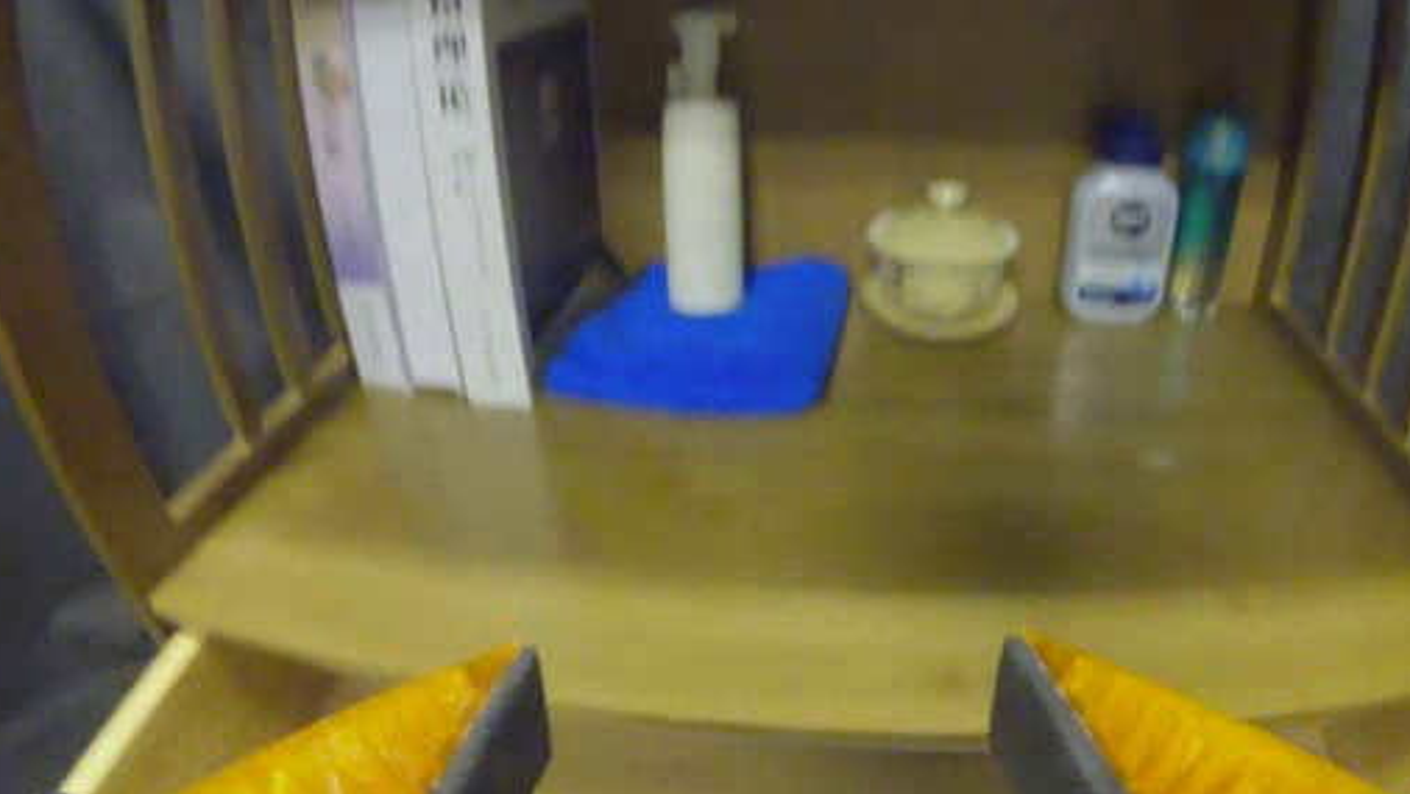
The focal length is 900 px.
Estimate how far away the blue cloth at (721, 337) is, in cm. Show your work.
Real size ≈ 14.1 cm
Opposite edges: (567, 337), (837, 337)
Size in pixels = 837 - 567 = 270 px
Depth = focal length · real size / size in pixels = 900 · 14.1 / 270 = 47.0 cm
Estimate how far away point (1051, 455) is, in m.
0.388
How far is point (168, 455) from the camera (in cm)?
106.5
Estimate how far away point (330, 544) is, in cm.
32.5
